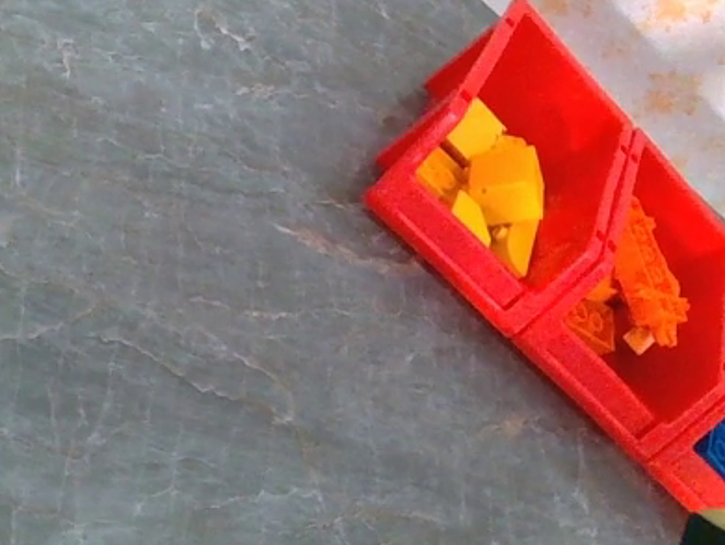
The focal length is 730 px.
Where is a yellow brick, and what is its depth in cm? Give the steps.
Location: (478, 129)
Endpoints: (452, 153), (492, 113)
Size in pixels = sqrt((492 - 452)^2 + (153 - 113)^2) = 57 px
True size: about 3.4 cm
Distance = focal length * true size / size in pixels = 730 * 3.4 / 57 = 43.5 cm
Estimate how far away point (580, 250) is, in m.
0.41
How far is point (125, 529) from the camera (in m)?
0.29
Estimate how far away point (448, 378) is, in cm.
42.1
